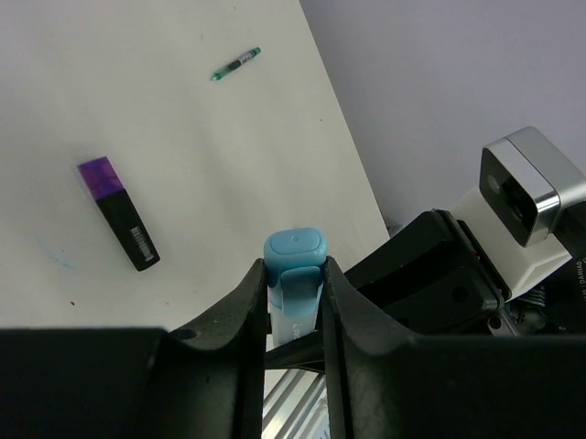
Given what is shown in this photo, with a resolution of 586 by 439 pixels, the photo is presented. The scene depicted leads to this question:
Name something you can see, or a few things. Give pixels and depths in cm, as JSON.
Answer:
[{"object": "black-and-purple marker", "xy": [119, 215], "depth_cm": 31.2}, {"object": "light blue cap", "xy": [295, 262], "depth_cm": 13.2}]

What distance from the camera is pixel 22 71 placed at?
0.288 metres

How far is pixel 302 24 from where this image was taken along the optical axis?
64.9cm

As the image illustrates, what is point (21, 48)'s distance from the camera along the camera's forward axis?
290mm

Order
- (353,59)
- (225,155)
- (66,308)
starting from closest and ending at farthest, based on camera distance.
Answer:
(66,308), (225,155), (353,59)

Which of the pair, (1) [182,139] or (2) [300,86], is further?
(2) [300,86]

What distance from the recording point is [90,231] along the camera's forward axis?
0.997ft

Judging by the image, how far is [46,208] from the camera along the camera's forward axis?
282 millimetres

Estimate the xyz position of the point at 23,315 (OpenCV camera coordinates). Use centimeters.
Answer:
(-19.9, 6.9, 25.8)

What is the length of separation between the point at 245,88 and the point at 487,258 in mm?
408

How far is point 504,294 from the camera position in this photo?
0.175 m

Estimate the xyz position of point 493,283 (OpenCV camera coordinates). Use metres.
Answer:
(0.094, 0.031, 0.171)

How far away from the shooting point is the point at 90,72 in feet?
1.082

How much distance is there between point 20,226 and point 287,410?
345 mm

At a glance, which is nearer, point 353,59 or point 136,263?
point 136,263

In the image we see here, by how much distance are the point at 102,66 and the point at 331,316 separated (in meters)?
0.361

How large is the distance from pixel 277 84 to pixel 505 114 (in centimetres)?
39.6

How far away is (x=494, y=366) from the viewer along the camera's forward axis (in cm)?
3.2
